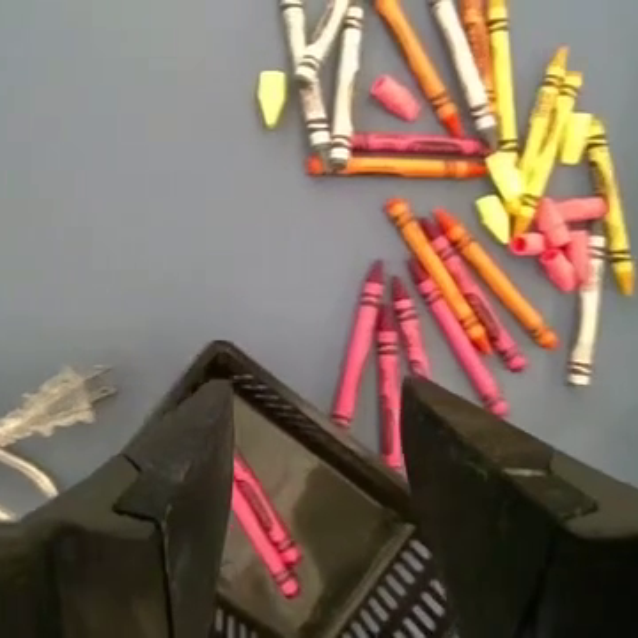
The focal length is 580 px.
For the TCP to aim directly at the small black basket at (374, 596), the required in-plane correction is 4 centimeters to the right and 17 centimeters down.
Measured at the fingertips, my distance to the pink crayon at (465, 351) is 20 centimeters.
In the pointing direction, the distance still to close between the jaws and the small black basket is 11 centimeters.
